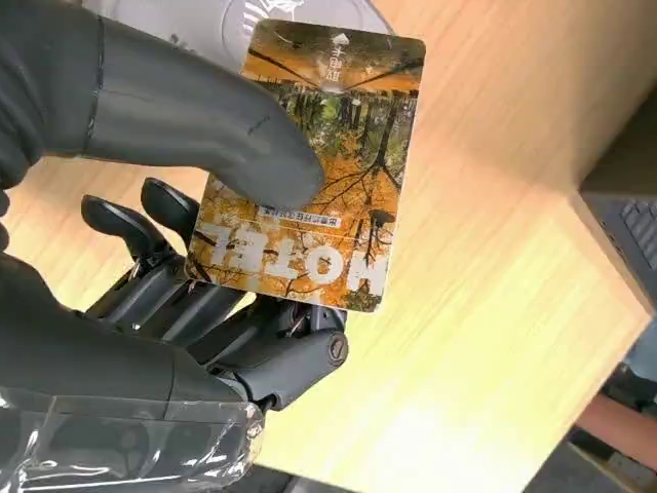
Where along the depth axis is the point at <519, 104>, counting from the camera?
Roughly 30.7 cm from the viewpoint.
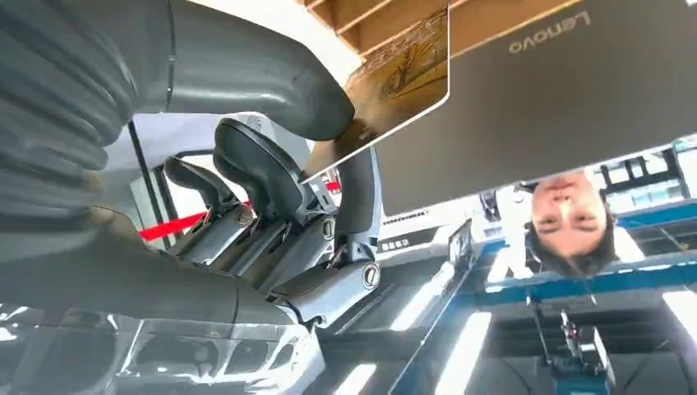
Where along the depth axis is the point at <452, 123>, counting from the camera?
Roughly 33.3 cm from the viewpoint.
